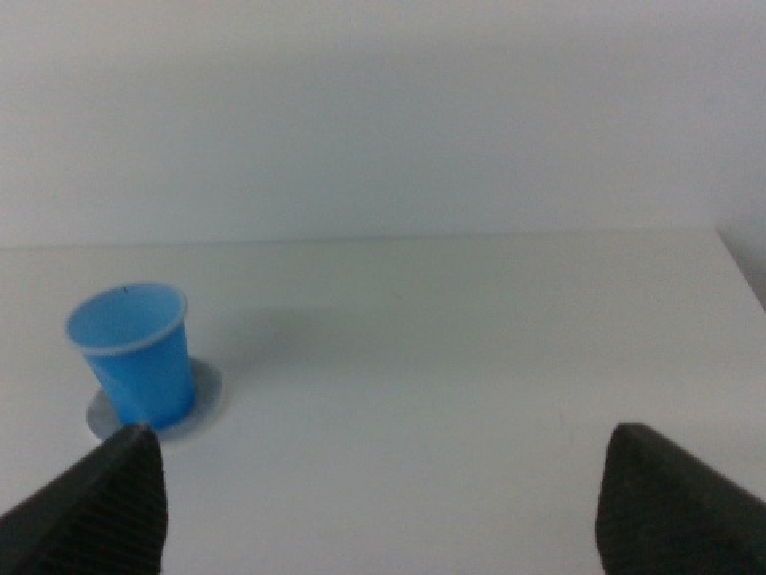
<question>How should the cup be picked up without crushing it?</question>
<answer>Grip its sides gently.</answer>
<question>How far is the cup at pixel (x=138, y=352) from the end of the gripper fingers (millimeters)?</question>
<answer>303 millimeters</answer>
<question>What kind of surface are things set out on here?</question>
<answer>They are on a plain, pale, mostly empty flat surface in front of a whitish wall.</answer>
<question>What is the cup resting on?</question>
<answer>The cup is resting on a flat, round grey disc.</answer>
